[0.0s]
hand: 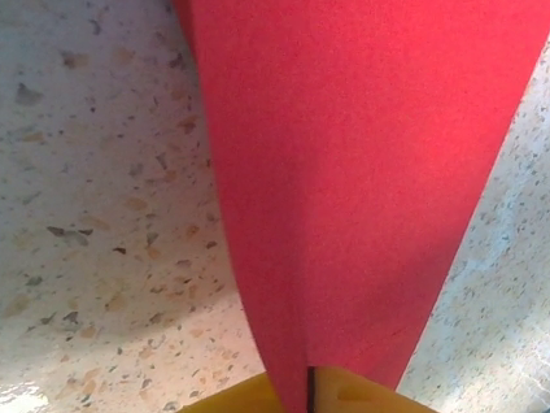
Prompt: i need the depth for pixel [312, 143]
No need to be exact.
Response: 92 millimeters

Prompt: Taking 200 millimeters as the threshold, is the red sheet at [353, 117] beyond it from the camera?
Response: No

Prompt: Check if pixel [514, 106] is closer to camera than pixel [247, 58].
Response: No

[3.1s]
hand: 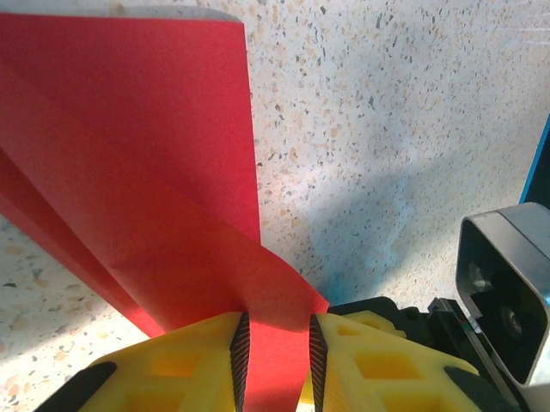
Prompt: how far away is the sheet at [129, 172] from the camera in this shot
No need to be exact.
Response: 74 millimeters

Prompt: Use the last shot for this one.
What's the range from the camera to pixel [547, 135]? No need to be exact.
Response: 443 millimeters

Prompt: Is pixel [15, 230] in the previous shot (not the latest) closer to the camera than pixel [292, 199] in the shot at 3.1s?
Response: Yes

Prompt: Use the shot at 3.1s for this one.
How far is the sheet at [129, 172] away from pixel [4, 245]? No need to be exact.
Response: 33 millimeters

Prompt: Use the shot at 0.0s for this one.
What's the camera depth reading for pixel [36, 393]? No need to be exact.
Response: 90 millimeters

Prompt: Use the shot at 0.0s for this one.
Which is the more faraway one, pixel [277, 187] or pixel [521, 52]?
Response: Pixel [521, 52]

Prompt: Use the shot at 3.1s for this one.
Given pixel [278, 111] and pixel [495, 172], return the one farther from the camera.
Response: Pixel [495, 172]

